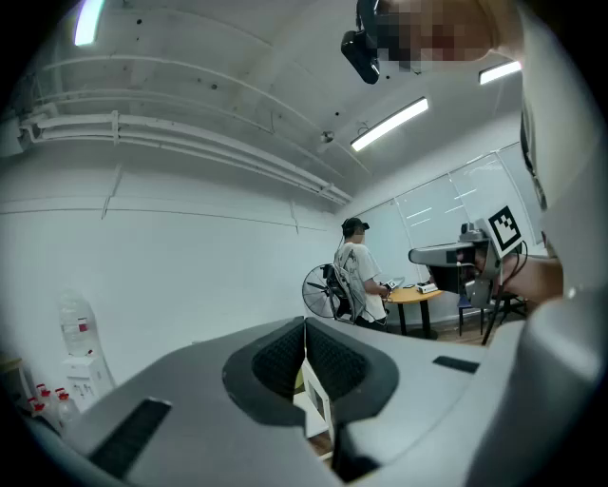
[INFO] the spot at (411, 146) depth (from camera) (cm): 215
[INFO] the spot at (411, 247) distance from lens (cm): 224
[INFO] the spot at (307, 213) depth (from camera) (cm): 280
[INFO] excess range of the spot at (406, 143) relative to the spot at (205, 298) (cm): 98
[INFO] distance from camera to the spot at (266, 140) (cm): 231
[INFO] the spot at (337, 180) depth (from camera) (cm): 345
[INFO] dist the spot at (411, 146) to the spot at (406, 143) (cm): 16
